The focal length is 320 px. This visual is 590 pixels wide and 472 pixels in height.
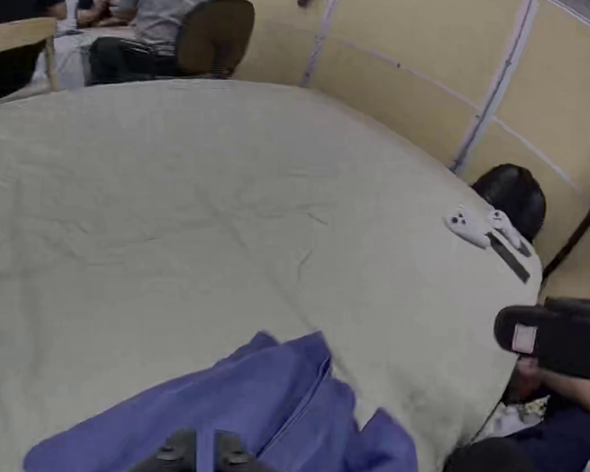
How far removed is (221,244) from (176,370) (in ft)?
0.601

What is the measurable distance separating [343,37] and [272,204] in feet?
5.075

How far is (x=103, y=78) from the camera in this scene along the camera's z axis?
145.8 centimetres

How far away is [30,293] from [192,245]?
0.665 ft

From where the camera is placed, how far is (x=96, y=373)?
0.221 metres

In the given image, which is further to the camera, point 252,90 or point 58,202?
point 252,90

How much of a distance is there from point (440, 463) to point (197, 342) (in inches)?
11.86

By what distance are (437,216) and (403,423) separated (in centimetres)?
53.9

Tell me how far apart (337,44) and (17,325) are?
6.247 ft

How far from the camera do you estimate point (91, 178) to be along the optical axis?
42.1cm

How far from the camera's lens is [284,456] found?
0.187 meters

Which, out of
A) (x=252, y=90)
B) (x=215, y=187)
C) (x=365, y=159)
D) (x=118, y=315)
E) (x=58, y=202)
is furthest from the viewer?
(x=252, y=90)

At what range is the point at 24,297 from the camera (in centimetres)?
24.1

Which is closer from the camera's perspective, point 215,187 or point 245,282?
point 245,282

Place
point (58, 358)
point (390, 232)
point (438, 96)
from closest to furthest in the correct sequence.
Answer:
1. point (58, 358)
2. point (390, 232)
3. point (438, 96)

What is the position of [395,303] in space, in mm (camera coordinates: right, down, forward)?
(143, 89, 433)

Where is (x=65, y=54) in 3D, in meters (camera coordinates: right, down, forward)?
(-1.143, -1.080, 1.272)

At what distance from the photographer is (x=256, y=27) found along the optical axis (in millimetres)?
1977

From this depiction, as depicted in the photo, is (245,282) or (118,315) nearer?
(118,315)

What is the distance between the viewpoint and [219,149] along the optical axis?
0.607 m

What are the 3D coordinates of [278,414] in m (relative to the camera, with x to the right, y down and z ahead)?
(-0.007, 0.130, 0.211)

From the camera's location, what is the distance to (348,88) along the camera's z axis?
1.661 meters

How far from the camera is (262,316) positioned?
33.7 centimetres
